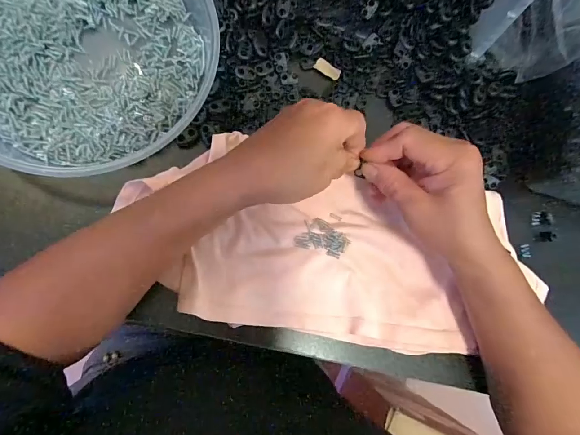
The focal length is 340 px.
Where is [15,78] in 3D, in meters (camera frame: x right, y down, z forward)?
(-0.236, -0.119, 0.287)

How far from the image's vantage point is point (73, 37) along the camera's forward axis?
0.997 ft

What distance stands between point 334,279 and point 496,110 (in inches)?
8.98

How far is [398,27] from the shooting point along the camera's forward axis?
1.116 feet

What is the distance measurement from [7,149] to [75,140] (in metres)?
0.05

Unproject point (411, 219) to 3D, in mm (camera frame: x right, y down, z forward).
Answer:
(91, 1, 259)

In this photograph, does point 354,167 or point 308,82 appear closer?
point 354,167

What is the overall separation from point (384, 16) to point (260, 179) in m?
0.23

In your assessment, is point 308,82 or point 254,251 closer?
point 254,251

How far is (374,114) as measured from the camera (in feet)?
1.13

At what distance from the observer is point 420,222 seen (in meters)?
0.26

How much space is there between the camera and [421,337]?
0.30 meters

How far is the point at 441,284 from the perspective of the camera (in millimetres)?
313

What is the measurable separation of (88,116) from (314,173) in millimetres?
207

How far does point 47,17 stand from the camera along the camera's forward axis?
295 mm

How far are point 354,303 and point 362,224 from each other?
2.78 inches

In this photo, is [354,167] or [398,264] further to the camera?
[398,264]

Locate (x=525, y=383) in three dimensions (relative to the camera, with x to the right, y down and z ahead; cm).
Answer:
(19.1, 13.5, 28.5)

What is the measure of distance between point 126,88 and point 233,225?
6.09 inches

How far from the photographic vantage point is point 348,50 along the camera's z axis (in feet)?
1.12

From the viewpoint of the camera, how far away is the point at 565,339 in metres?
0.27
